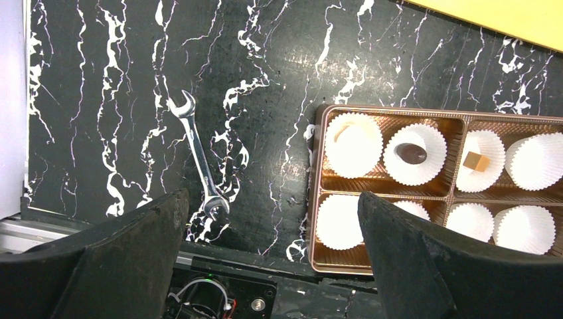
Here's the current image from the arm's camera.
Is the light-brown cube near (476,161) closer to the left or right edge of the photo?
right
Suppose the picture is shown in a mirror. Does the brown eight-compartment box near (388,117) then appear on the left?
yes
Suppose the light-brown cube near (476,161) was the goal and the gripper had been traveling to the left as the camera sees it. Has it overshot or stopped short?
overshot
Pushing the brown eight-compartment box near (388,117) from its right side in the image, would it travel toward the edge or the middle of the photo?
the middle
